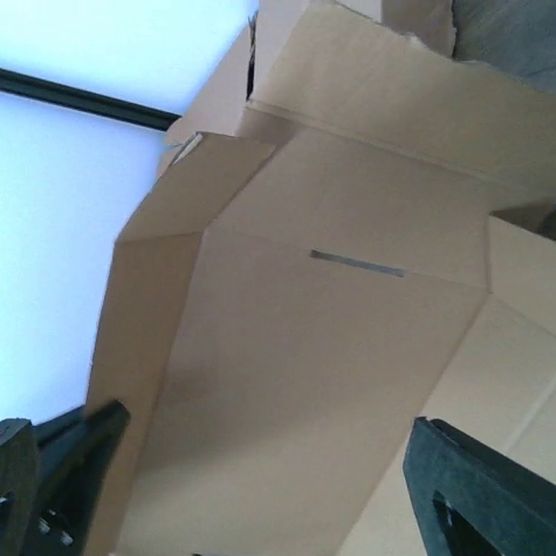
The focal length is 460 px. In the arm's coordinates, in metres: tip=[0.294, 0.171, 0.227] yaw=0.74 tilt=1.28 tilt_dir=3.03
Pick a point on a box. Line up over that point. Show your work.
Box: at (333, 272)
Where the gripper would land: right of the picture
Offset right in the picture ≈ -0.094 m
Offset up in the picture ≈ 0.093 m
Picture right, in the arm's axes = (cos(yaw), sin(yaw)) = (cos(0.74), sin(0.74)) = (0.738, 0.674)
Picture up, in the arm's axes = (-sin(yaw), cos(yaw)) = (-0.674, 0.738)
Move = offset right · picture right + offset up · picture up = -0.094 · (0.738, 0.674) + 0.093 · (-0.674, 0.738) = (-0.132, 0.005) m
New position = tip + move = (0.294, 0.171) + (-0.132, 0.005) = (0.162, 0.176) m
Distance to move = √((-0.132)² + 0.005²) = 0.132 m
Already lined up (within 0.02 m)? 0.132 ≥ 0.02, so no
